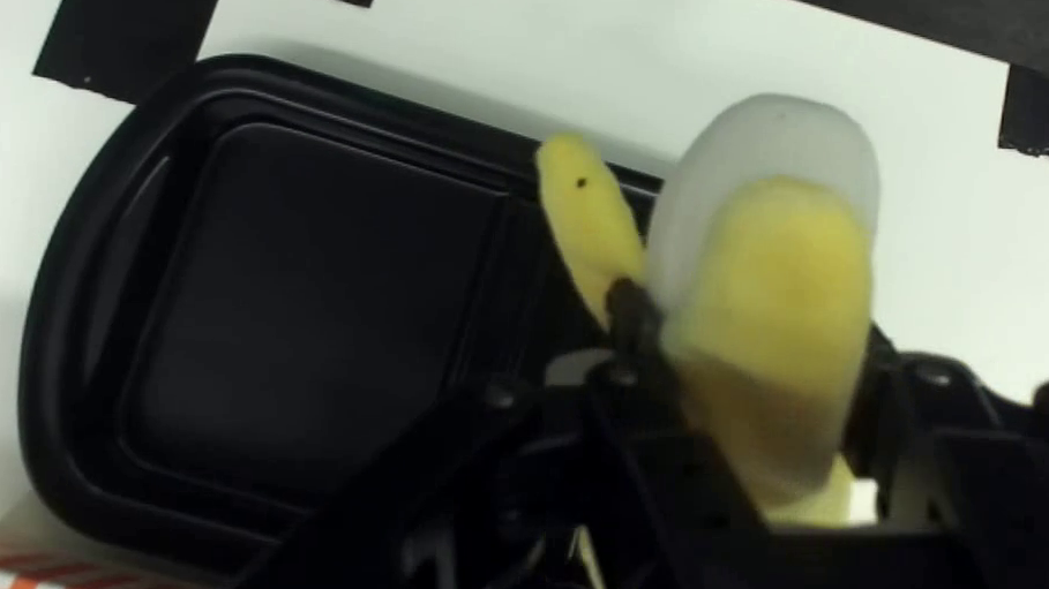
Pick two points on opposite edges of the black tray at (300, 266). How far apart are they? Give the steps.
Physical size ≈ 17.0 cm
Edges: (20, 437), (508, 134)
Size in pixels = √((508 - 20)² + (437 - 134)²) = 574 px
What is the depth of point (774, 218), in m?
0.142
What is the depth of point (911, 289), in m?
0.310
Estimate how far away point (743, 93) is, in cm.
31.1
